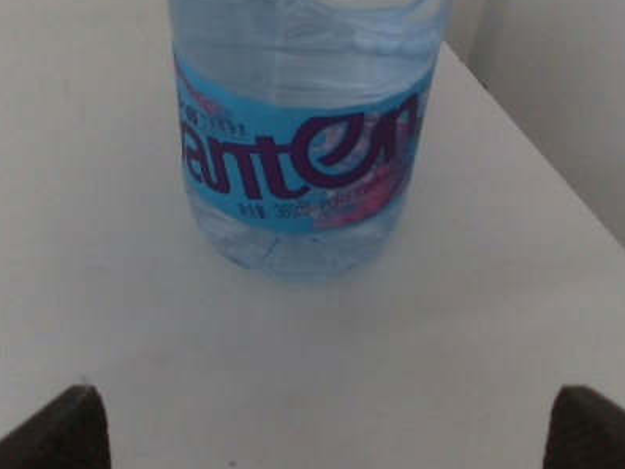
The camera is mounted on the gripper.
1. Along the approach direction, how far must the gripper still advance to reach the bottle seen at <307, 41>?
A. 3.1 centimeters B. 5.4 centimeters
B
